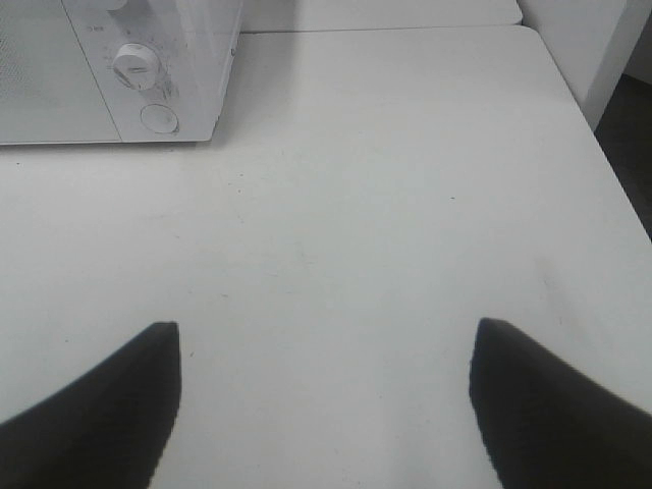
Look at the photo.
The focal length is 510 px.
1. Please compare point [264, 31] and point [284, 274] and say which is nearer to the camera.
Point [284, 274]
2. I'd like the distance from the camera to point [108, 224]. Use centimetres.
47.8 centimetres
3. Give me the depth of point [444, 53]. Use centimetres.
65.3 centimetres
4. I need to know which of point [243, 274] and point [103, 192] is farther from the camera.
Point [103, 192]
